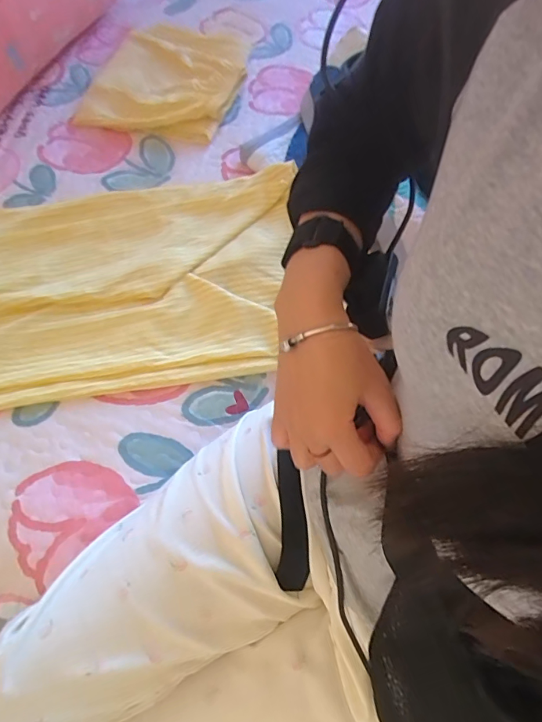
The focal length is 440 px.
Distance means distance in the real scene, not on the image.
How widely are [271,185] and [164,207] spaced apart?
165 millimetres

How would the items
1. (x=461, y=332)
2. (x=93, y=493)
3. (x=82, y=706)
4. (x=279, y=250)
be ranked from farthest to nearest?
(x=279, y=250), (x=93, y=493), (x=82, y=706), (x=461, y=332)

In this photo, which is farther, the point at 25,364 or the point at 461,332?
the point at 25,364

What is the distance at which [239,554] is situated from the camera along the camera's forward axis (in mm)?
388

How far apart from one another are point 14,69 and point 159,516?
2.411 feet

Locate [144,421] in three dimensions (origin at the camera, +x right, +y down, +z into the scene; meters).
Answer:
(-0.154, 0.074, 0.537)

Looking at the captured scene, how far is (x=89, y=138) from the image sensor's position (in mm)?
731

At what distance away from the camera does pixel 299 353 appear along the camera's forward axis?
0.970 ft

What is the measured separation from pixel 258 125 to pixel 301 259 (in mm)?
572

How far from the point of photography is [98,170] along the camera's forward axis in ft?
2.38

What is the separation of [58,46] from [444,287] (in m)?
0.89

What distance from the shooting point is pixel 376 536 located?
1.048 feet

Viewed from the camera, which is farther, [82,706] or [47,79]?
[47,79]

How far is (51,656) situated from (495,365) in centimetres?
40.0

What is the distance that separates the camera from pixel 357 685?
1.161 feet

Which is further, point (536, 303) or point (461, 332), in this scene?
point (461, 332)

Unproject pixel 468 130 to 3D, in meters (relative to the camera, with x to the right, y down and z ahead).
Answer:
(0.081, -0.095, 0.181)

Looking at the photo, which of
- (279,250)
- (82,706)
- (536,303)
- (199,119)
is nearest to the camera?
(536,303)

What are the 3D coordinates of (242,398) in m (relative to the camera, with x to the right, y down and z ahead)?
(-0.036, 0.048, 0.560)

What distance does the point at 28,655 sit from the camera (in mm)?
357

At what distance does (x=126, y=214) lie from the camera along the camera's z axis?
2.148ft

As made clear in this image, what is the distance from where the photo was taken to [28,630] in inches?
14.69

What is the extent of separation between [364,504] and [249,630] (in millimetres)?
175
